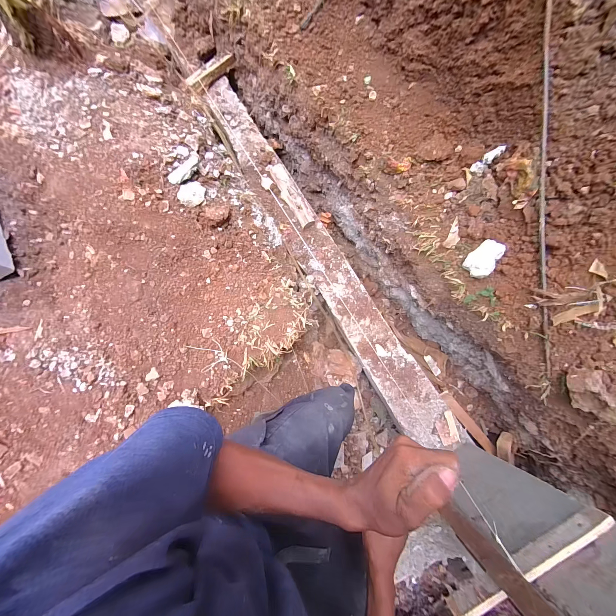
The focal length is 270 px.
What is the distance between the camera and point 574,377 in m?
0.611

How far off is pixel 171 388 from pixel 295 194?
0.795 metres

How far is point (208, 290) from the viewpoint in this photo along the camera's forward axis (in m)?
0.785

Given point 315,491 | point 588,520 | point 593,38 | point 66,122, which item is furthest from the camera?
point 66,122

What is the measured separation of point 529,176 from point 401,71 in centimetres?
49.6

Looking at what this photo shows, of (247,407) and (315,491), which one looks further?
(247,407)

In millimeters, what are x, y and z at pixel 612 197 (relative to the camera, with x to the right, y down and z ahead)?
(666, -241, 593)

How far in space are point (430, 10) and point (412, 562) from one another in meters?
1.528

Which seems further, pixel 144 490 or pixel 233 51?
pixel 233 51

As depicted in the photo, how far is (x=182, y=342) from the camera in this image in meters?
0.762

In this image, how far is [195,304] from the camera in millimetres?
774

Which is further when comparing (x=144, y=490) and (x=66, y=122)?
(x=66, y=122)

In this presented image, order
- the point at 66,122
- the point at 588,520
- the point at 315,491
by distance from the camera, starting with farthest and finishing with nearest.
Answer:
the point at 66,122 → the point at 588,520 → the point at 315,491

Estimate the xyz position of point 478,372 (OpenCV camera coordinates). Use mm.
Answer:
(606, 229, 964)

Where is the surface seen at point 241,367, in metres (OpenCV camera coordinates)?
(-0.194, 0.174, 0.791)

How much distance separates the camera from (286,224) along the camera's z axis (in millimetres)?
1045

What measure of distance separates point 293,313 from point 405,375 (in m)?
0.456

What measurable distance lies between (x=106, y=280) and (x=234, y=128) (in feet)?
2.642

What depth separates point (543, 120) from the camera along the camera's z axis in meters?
0.619

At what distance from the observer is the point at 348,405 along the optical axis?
0.585 m

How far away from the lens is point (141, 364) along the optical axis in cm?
74.8

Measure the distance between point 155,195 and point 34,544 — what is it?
83.3 centimetres

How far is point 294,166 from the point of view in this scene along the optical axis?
3.994 ft
